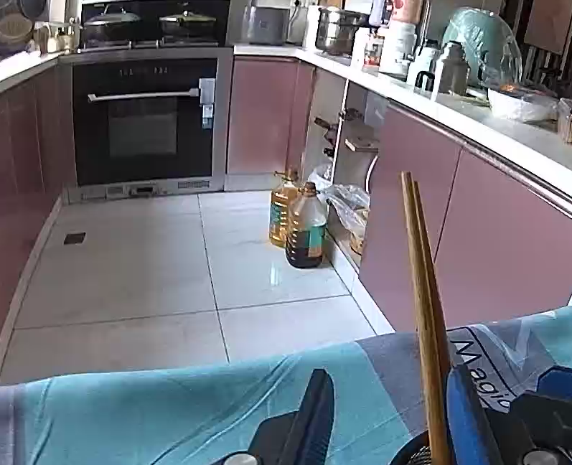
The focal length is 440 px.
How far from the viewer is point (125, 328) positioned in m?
1.422

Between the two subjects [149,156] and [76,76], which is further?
[149,156]

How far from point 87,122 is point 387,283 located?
1.641 meters

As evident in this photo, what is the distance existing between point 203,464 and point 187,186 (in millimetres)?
2144

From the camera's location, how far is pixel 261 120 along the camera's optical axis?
2216 mm

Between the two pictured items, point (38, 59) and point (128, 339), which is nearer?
point (128, 339)

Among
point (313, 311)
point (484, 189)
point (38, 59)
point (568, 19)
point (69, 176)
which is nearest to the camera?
point (484, 189)

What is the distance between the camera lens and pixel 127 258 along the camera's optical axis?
179.2cm

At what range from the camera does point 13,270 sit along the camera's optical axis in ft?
4.731

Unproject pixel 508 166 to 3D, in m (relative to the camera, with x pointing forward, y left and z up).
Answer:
(0.726, -0.398, 0.128)

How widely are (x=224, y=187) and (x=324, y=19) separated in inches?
39.35

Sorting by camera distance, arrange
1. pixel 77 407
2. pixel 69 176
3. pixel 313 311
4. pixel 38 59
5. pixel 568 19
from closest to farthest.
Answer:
pixel 77 407 < pixel 313 311 < pixel 38 59 < pixel 69 176 < pixel 568 19

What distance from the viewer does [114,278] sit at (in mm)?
1667

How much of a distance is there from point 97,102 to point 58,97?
21.1 cm

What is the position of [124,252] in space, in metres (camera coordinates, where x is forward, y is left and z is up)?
(1.835, 0.709, -0.073)

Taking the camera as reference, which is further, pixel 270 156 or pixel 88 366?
pixel 270 156

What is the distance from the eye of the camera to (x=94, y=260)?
1763 millimetres

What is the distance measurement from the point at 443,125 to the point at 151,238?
4.638 ft

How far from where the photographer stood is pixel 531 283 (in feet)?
2.201

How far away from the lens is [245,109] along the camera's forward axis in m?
2.165

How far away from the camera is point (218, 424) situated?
263mm

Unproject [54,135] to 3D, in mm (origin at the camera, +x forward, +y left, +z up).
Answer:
(1955, 1179, 489)

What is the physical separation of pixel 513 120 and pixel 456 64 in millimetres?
332
